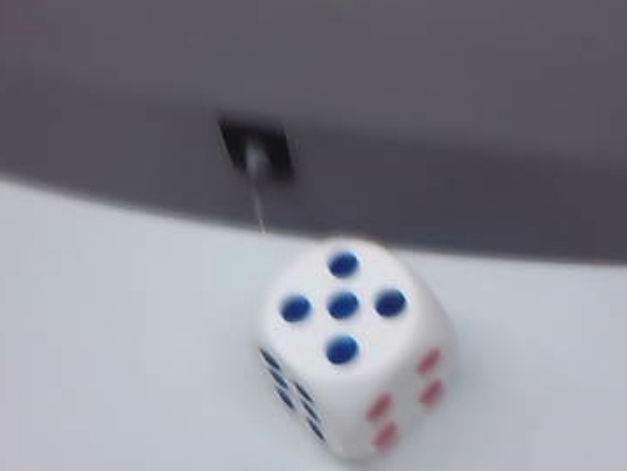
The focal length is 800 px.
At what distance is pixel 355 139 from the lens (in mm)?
945

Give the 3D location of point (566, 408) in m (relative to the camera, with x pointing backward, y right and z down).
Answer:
(-0.437, 0.139, 0.095)

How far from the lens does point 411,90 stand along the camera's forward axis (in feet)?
2.78

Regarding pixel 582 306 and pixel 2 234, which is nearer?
pixel 582 306

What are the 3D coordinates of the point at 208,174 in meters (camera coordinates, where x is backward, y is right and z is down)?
(-1.124, -0.147, -0.085)

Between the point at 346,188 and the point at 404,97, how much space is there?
20.0 cm

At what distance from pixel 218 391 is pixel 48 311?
0.442 feet

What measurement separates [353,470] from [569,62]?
47.8 centimetres

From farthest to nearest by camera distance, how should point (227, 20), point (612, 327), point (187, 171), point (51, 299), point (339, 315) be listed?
point (187, 171) > point (227, 20) > point (51, 299) > point (612, 327) > point (339, 315)

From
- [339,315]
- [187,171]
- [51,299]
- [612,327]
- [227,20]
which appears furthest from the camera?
[187,171]

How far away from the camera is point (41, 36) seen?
1019 mm

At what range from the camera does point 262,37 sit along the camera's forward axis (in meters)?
0.87

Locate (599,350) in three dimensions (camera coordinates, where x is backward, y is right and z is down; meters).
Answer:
(-0.454, 0.165, 0.066)

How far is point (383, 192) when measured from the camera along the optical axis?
3.298 ft

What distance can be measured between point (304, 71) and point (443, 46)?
17.3cm

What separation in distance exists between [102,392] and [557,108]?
1.736 feet

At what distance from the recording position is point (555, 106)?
31.12 inches

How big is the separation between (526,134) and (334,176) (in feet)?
0.89

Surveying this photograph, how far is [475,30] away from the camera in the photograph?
0.76 metres

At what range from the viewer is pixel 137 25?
0.93m

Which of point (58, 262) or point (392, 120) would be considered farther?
point (392, 120)

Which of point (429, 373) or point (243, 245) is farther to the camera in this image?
point (243, 245)

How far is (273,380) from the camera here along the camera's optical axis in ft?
1.56
